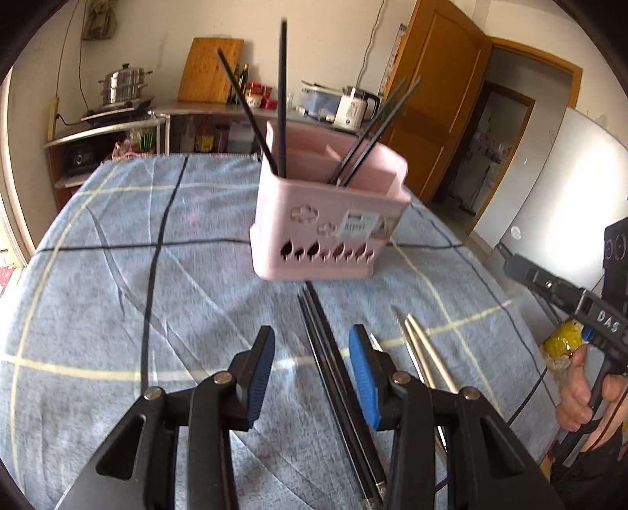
1. Depth-wise, which is further back, the spot at pixel (472, 129) or the blue checked cloth @ (117, 275)?
The spot at pixel (472, 129)
2. Tell me the distance from the viewpoint to the spot at pixel (159, 281).
0.203 m
3. What's the depth to the pink holder @ (329, 219)?
0.217 m
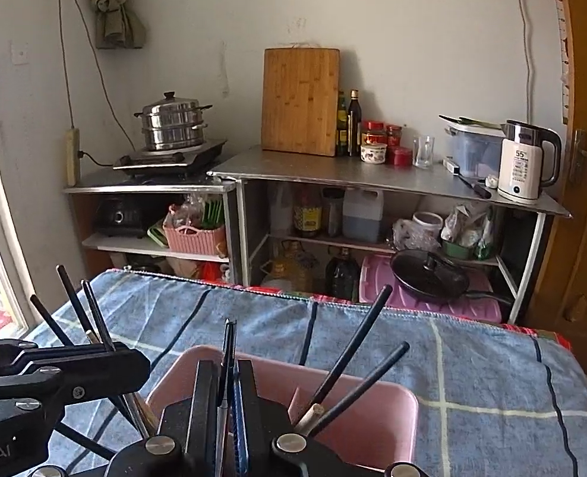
4. Depth-wise, which is further back, the spot at pixel (120, 69) or the spot at pixel (119, 387)?
The spot at pixel (120, 69)
5. Tell me the distance from the viewpoint to the spot at pixel (505, 226).
1.341 m
6. What's the depth to the spot at pixel (346, 88)?
1.393 m
